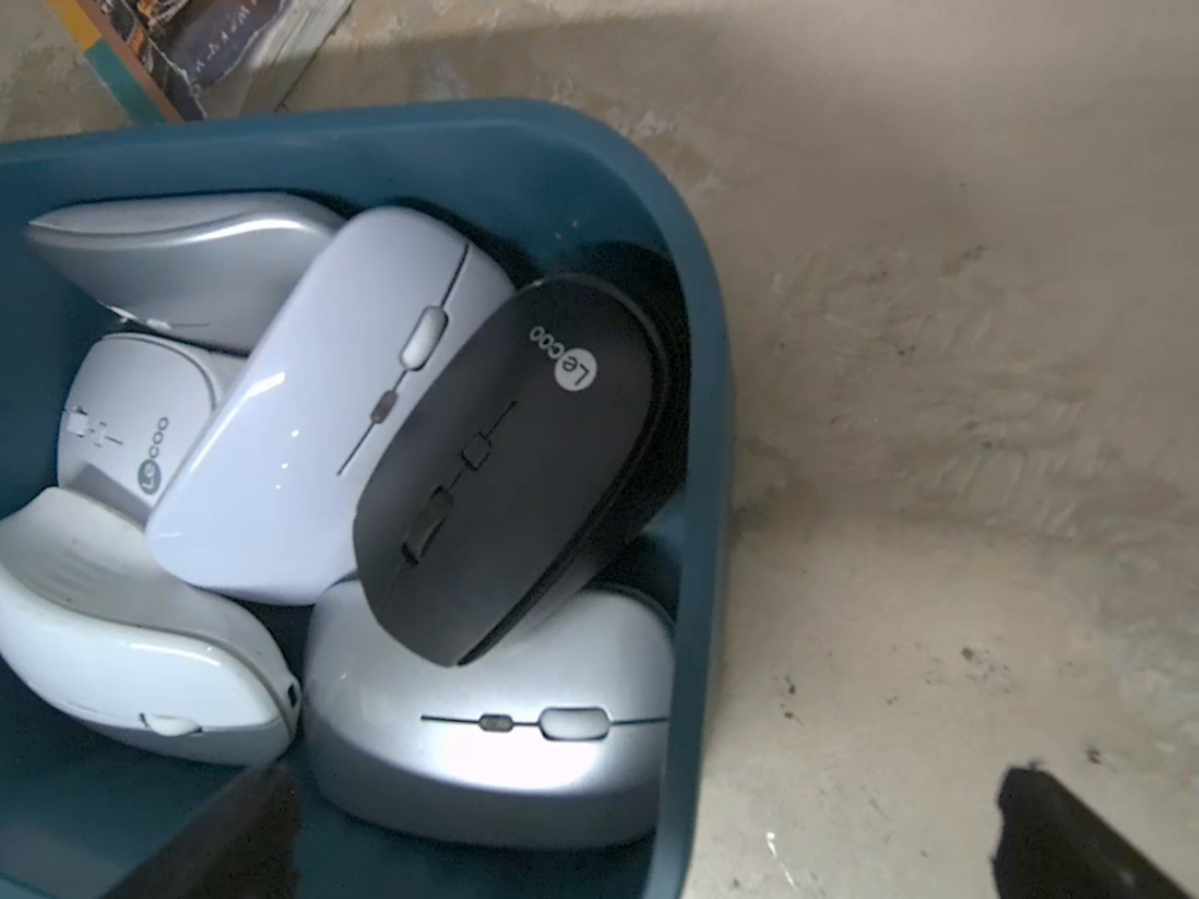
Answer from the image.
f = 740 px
how long is the thing, the black mouse located at (530, 466)
A rough figure will do. ~9 cm
How wide do my fingers need to spread to hold the black mouse located at (530, 466)? A rough figure will do. ~6 cm
Depth to the black mouse located at (530, 466), please. A rough figure will do. ~16 cm
How far off is the curved white mouse located at (151, 385) from whoever took this picture? A rough figure will do. ~21 cm
